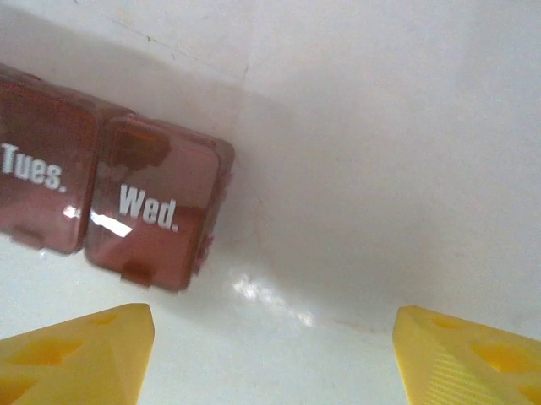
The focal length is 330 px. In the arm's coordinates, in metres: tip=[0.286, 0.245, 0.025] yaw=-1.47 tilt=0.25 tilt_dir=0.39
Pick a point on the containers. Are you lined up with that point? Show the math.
Containers: at (153, 212)
Spot straight below the gripper: (276, 300)
Error right in the picture ~ -0.028 m
Error up in the picture ~ 0.034 m
Picture right, in the arm's axes = (cos(yaw), sin(yaw)) = (cos(-1.47), sin(-1.47)) = (0.101, -0.995)
Picture up, in the arm's axes = (-sin(yaw), cos(yaw)) = (0.995, 0.101)
Move = error right * picture right + error up * picture up = -0.028 * (0.101, -0.995) + 0.034 * (0.995, 0.101) = (0.031, 0.031) m
Target = tip + move = (0.286, 0.245) + (0.031, 0.031) = (0.317, 0.276) m
Length of the move = sqrt(0.031**2 + 0.031**2) = 0.044 m
Lined up (within 0.02 m)? 0.044 >= 0.02, so no
